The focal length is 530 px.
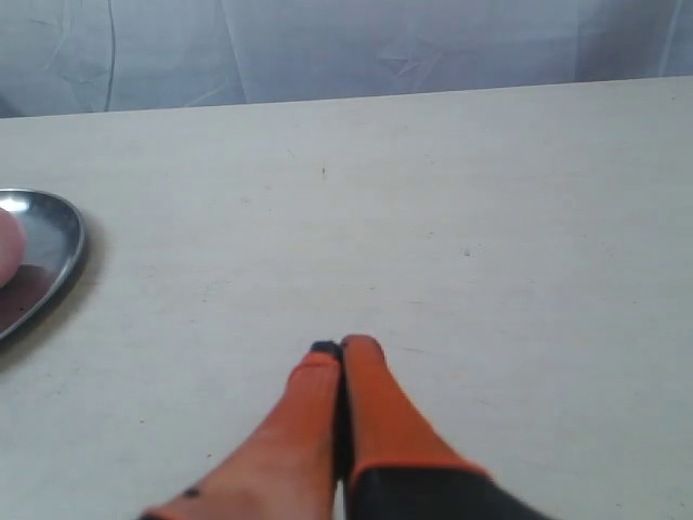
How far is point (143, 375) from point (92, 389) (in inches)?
1.22

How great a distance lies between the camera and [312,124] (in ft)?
2.03

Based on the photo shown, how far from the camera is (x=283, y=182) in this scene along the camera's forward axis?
519 mm

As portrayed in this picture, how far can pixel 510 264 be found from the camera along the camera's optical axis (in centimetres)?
39.4

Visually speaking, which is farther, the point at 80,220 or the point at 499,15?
the point at 499,15

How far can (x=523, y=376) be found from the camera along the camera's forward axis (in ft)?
1.03

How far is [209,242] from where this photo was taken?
45.0 centimetres

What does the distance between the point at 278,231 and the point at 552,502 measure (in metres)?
0.28

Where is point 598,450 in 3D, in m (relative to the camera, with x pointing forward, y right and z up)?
(0.276, 0.130, -0.109)

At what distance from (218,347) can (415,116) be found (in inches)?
14.58

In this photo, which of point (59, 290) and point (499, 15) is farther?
point (499, 15)

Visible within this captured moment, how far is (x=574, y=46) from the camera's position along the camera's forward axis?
0.72 m

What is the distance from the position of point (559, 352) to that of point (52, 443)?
301mm

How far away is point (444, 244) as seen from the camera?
16.54 inches

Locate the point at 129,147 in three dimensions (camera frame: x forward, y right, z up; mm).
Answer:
(612, -246, 102)

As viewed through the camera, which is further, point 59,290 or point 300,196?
point 300,196

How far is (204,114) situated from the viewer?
67.0 cm
